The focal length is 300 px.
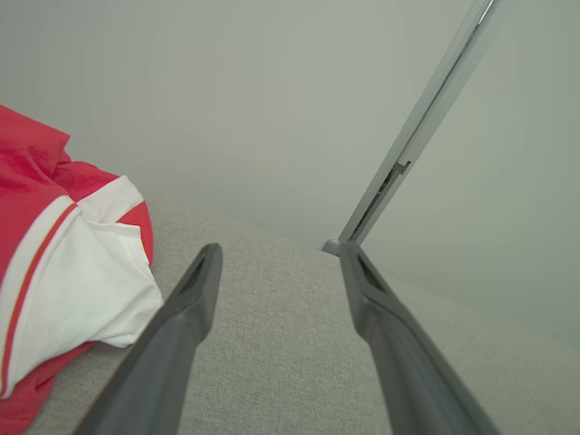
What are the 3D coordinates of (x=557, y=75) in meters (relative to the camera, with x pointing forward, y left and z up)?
(0.602, -0.553, 0.295)

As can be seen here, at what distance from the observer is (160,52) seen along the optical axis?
608 millimetres

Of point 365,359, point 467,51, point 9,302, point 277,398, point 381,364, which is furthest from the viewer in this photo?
point 467,51

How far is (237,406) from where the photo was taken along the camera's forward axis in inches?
7.62

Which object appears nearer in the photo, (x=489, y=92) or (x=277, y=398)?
(x=277, y=398)

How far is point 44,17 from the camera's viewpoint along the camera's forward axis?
58.0 centimetres

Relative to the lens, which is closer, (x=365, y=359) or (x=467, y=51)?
(x=365, y=359)

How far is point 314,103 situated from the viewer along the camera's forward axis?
2.118ft

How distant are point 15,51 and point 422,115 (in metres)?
0.883

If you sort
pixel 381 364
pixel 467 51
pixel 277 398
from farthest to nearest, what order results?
pixel 467 51
pixel 277 398
pixel 381 364

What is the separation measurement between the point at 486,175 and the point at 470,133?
11.6 centimetres

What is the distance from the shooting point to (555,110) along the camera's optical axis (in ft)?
2.069

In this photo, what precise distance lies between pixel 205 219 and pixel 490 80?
63.8 cm

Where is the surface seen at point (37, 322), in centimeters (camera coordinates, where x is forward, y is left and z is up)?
(15.0, 13.5, -5.6)

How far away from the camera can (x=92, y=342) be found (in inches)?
7.31

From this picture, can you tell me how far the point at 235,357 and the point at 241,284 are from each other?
0.086 m

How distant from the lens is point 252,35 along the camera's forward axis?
0.594 metres

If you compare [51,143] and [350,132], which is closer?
[51,143]

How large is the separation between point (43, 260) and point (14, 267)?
0.051ft

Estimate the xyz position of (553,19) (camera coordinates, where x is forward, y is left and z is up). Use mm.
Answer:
(558, -508, 385)

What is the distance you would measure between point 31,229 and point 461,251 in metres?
0.879

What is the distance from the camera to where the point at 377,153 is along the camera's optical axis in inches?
27.19

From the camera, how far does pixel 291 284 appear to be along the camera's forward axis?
13.27 inches
